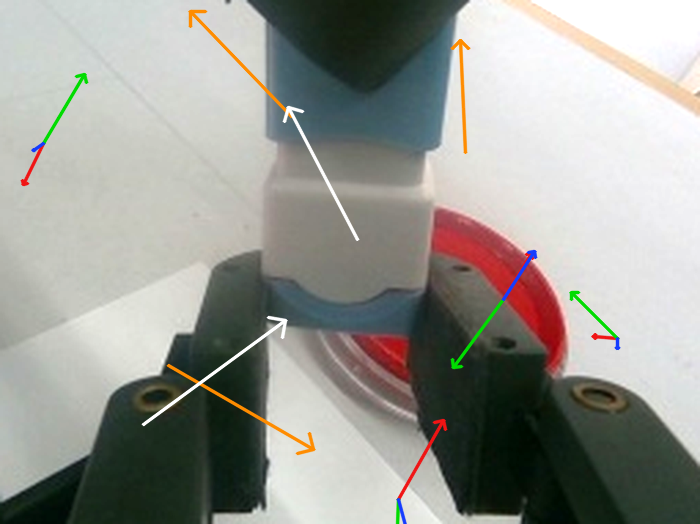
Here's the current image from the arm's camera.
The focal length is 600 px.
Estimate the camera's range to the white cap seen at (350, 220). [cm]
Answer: 8.8
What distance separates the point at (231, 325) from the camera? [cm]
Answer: 7.6
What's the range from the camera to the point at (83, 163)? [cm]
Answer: 19.5
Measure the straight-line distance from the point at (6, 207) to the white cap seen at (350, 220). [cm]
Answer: 13.5
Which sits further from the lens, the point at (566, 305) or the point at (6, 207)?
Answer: point at (566, 305)
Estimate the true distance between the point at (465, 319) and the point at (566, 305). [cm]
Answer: 15.2
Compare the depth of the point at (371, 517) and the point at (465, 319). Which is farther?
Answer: point at (371, 517)
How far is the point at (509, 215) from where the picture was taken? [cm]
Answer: 24.9
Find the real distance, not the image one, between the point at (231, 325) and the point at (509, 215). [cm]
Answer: 19.1
